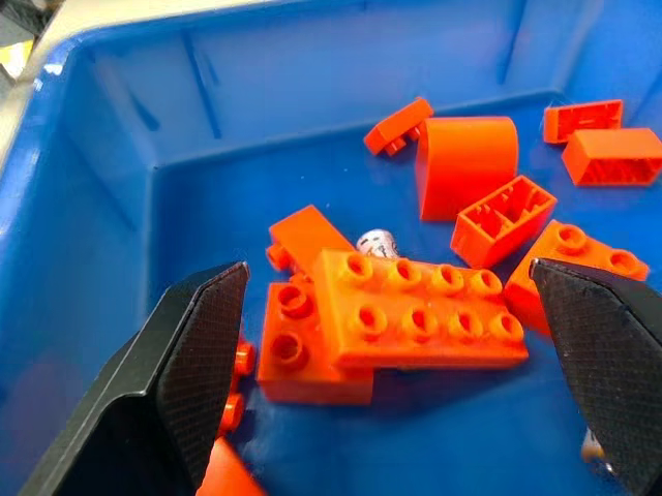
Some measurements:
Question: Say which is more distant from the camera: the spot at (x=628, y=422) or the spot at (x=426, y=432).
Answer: spot at (x=426, y=432)

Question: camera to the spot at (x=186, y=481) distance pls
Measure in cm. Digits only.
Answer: 6.6

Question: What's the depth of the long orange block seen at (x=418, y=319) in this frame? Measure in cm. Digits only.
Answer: 11.7

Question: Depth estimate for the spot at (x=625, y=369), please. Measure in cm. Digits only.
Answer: 6.9

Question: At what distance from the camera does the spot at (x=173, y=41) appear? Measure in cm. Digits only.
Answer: 17.0

